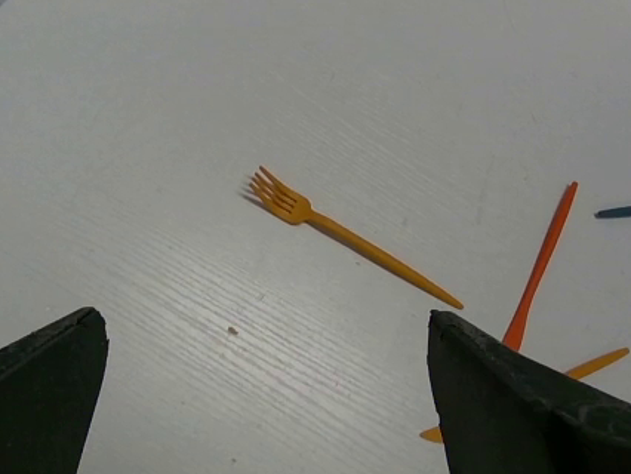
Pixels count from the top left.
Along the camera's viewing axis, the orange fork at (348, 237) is 41.5 centimetres out.
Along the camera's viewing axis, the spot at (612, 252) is 48.5 centimetres out.
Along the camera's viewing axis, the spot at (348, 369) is 38.7 centimetres out.
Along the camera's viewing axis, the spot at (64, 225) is 35.9 centimetres out.
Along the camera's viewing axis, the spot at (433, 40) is 49.7 centimetres out.
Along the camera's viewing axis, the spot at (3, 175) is 35.8 centimetres out.
